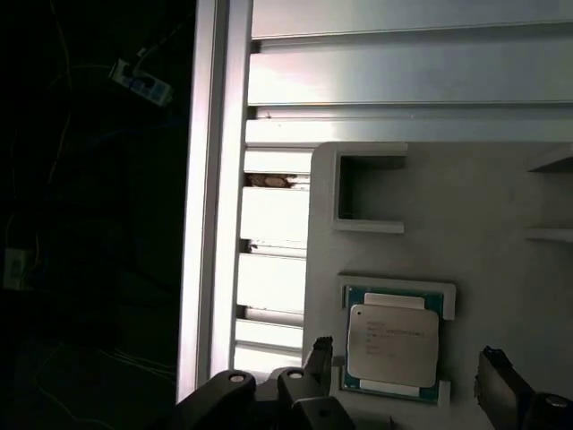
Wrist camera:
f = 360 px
- How much more distant from the viewpoint is the spot at pixel (341, 39) than the spot at pixel (560, 314) (centimetres)? A rough figure will do.
- 3 cm.
- Say whether the spot at pixel (442, 146) is located less than 8 cm from the camera that shot this. True or false?
- False.
- Which of the spot at pixel (110, 234) and the spot at pixel (336, 392) is at the front, depth-wise?
- The spot at pixel (336, 392).
- What distance separates the spot at pixel (167, 372) from the camera (centimetres)? A rough figure will do.
- 109 cm.
- Tell me the distance from the camera to the spot at pixel (177, 322). [centimetres] A rough figure will do.
- 108 cm.
- Calculate the distance from the spot at pixel (336, 392) to the spot at pixel (442, 146). [centimetres] A rough figure will do.
- 14 cm.
- Say how far the spot at pixel (341, 39) is from the spot at pixel (177, 322). [centimetres] A rough figure will do.
- 103 cm.
